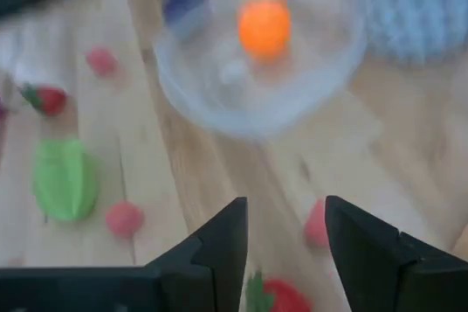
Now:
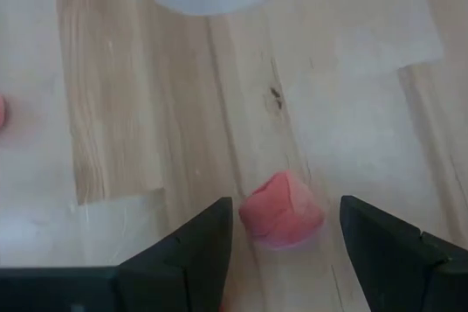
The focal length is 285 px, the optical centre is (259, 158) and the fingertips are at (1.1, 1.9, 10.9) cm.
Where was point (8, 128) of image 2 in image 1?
[144, 226]
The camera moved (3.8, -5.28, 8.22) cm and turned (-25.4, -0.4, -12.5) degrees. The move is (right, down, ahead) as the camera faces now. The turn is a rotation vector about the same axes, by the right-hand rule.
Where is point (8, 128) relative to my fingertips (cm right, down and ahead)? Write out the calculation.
Match in image 1: (144, 226)
Lens distortion: small
Without the rotation = (144, 226) rotated by (25.4, 0.4, 12.5) degrees = (147, 72)
Disparity in x = 147 - 8 = 139 px
Pixels from centre = 147 - 259 = -112 px
Depth = (focal length * move right - pixels from centre * move ahead) / disparity = (285 * 3.8 - (-112) * 8.22) / 139 = (1083 - (-920.64)) / 139 = 2003.64 / 139 = 14.4 cm
Right of the camera ~ -12.9 cm
Down from the camera ~ -1.5 cm
From the fingertips = (right, down, depth) - fingertips = (-12.9, -1.5, 14.4) - (1.1, 1.9, 10.9) = (-14.0, -3.4, 3.5) cm
Between the fingers? no
